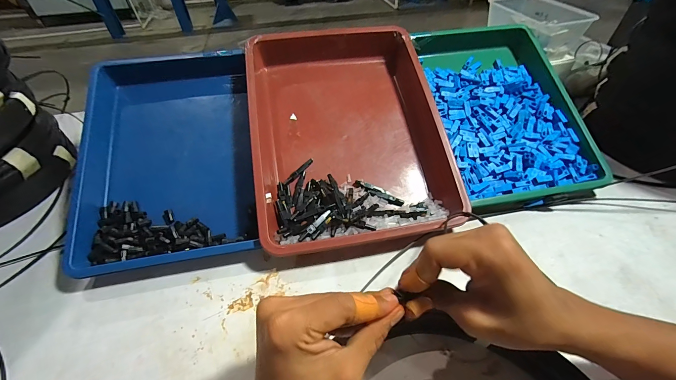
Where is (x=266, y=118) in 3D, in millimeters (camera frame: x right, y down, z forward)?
(-111, -111, 454)

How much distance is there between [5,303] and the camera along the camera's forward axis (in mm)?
334

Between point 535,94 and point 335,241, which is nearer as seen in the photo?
point 335,241

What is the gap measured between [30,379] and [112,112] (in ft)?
1.11

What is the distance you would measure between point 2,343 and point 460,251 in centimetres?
46.7

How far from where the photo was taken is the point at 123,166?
1.351 feet

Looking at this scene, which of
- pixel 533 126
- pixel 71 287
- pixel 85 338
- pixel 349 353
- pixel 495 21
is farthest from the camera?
pixel 495 21

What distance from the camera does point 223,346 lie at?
30.1 centimetres

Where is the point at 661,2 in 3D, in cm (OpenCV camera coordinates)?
(42.4, -24.5, 38.2)

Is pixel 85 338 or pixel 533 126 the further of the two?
pixel 533 126

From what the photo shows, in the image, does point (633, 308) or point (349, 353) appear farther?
point (633, 308)

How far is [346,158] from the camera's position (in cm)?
44.3

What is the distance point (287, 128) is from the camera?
0.46m

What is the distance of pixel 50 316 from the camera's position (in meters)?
0.33

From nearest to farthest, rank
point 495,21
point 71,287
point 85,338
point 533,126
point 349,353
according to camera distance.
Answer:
point 349,353 → point 85,338 → point 71,287 → point 533,126 → point 495,21

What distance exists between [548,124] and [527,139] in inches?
1.87

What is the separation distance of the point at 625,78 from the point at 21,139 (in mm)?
897

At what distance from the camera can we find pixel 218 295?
1.119 ft

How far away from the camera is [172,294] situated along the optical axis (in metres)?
0.34

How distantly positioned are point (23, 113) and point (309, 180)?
415 mm

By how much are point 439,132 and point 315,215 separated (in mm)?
210

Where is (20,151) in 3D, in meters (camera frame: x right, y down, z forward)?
(-0.450, -0.054, 0.414)

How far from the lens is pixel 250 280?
353 millimetres
